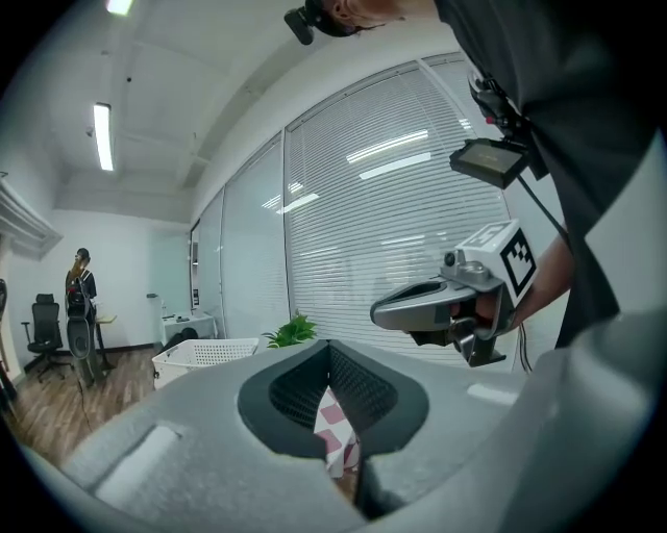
Which lies at the greater depth: the point at column 362, row 245 or the point at column 199, row 254?
Answer: the point at column 199, row 254
Which lies at the greater depth: the point at column 249, row 158 or the basket at pixel column 204, row 354?
Answer: the point at column 249, row 158
Which lies at the greater depth: the point at column 262, row 299 or the point at column 360, row 132?
Answer: the point at column 262, row 299
Which lies at the greater depth: the point at column 436, row 351 or the point at column 217, row 329?
Answer: the point at column 217, row 329
what is distance between the point at column 436, row 351 and the basket at pixel column 204, row 354
I need it in millimetres. Write numbers in words.
Answer: nine hundred ninety-six millimetres
